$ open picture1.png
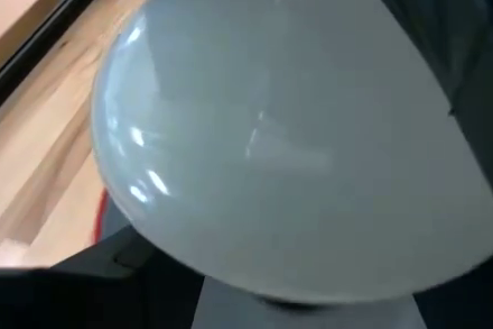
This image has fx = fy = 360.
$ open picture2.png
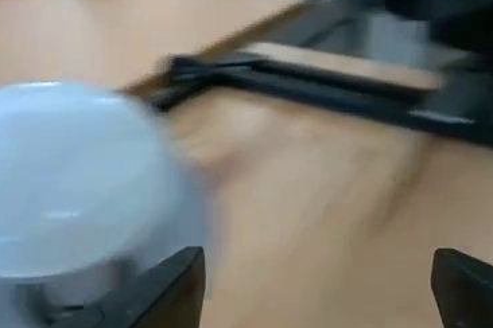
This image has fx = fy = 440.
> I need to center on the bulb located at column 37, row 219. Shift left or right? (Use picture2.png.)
left
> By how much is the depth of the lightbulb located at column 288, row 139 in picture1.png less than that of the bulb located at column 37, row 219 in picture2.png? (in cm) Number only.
9.1
